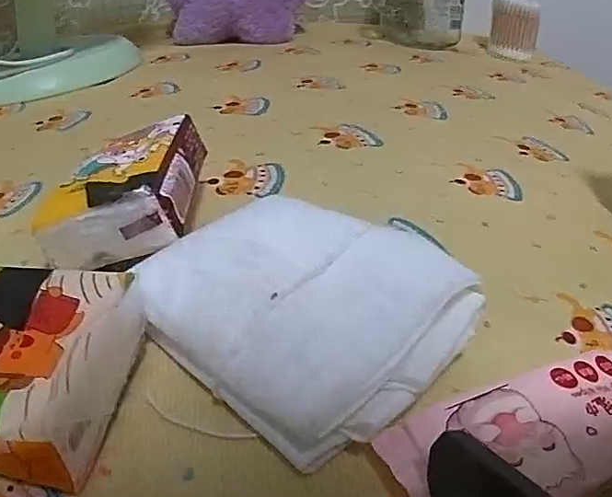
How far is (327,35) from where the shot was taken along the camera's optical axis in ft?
1.926

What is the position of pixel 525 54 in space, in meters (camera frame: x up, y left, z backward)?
(0.230, -0.248, -0.590)

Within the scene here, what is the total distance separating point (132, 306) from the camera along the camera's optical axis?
14.2 centimetres

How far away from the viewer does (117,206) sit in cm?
17.5

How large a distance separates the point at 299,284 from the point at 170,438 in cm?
5.2

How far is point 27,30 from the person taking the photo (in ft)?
1.406

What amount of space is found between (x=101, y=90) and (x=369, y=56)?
24.4 cm

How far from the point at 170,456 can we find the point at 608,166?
0.315 metres

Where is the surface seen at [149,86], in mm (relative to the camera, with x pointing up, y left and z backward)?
(125, 114, -406)

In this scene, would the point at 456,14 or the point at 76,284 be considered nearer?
the point at 76,284

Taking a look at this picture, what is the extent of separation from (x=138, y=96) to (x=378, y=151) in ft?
0.612

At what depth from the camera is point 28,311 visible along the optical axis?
0.436 ft

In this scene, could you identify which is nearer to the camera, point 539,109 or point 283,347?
point 283,347

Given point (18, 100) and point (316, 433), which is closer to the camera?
point (316, 433)

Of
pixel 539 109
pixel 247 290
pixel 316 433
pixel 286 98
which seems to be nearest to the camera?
pixel 316 433

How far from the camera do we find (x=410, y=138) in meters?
0.321

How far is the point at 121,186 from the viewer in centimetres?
18.0

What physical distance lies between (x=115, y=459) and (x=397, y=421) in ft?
0.236

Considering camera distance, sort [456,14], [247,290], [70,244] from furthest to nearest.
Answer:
1. [456,14]
2. [70,244]
3. [247,290]

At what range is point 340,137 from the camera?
0.312m

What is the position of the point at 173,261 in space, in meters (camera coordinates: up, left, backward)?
(-0.003, 0.038, -0.163)

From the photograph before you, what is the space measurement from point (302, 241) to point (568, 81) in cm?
48.6

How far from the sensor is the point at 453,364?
16.1 centimetres
